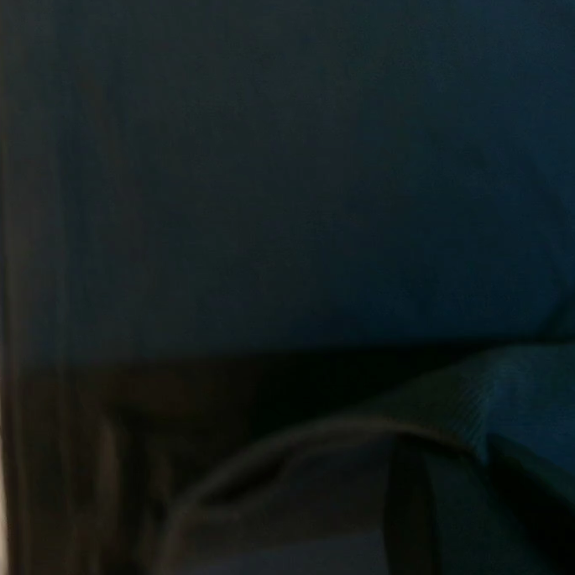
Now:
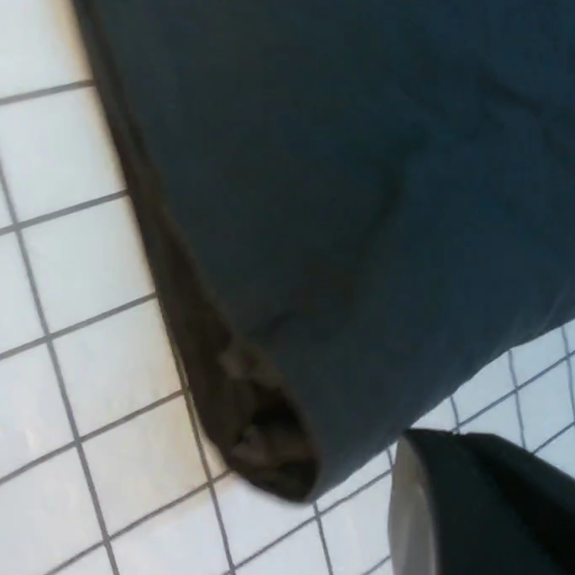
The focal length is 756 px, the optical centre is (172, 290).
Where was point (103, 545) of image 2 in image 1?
out of view
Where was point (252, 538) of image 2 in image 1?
out of view
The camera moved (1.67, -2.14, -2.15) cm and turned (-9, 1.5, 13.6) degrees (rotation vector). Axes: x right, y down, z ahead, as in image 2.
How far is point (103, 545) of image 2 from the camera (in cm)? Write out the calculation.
Same point in image 1: out of view, so can't triangulate
Depth ≈ 27.1 cm
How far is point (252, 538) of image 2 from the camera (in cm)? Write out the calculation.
Same point in image 1: out of view, so can't triangulate
Depth ≈ 30.6 cm
